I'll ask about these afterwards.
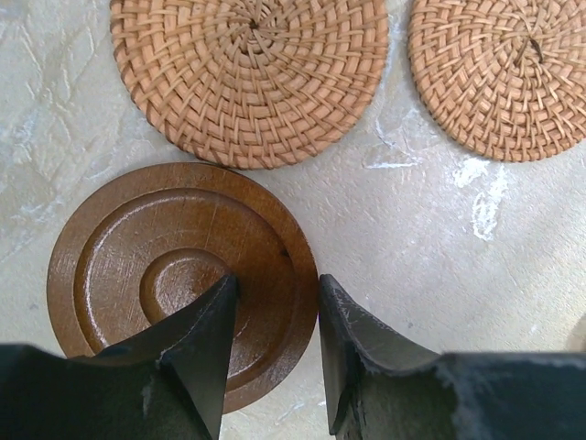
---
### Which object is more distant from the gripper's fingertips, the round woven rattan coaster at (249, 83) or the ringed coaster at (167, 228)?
the round woven rattan coaster

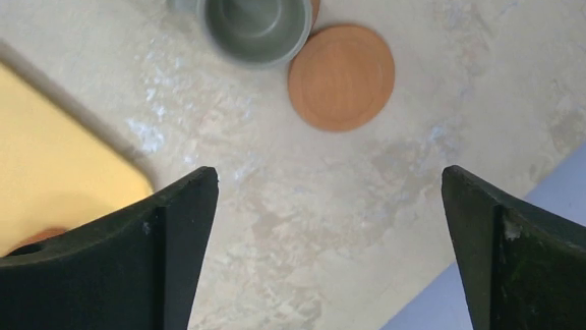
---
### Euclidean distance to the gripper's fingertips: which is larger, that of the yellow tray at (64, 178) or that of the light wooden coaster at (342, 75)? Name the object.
the yellow tray

